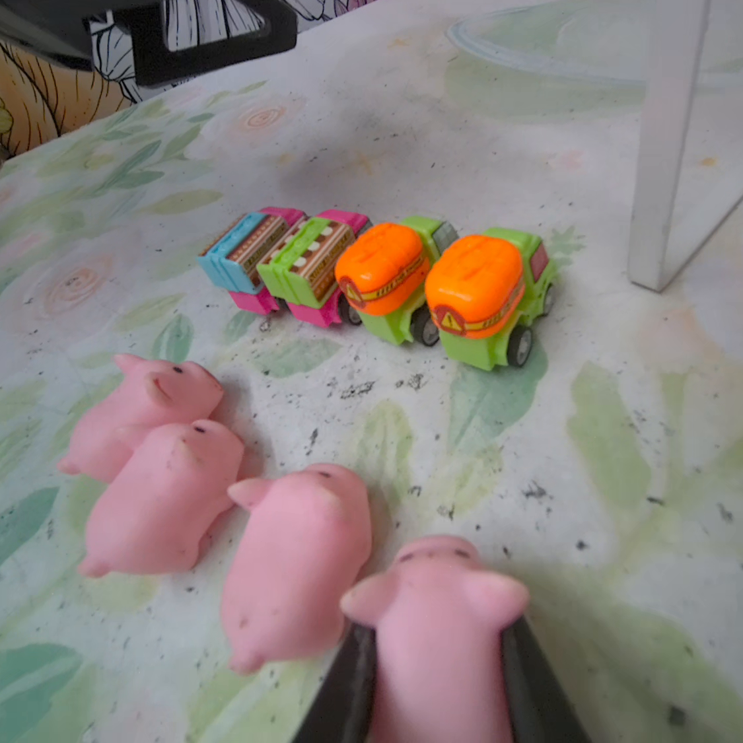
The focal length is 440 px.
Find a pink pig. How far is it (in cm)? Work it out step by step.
Location: (302, 551)
Opposite edges: (232, 565), (357, 573)
Apparent size = √((357 − 232)² + (573 − 565)²) = 125 px
Real size ≈ 3.1 cm
Distance from the camera = focal length × real size ÷ apparent size = 440 × 3.1 ÷ 125 = 10.9 cm
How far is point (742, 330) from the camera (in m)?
0.140
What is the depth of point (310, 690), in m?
0.107
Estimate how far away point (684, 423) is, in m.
0.126
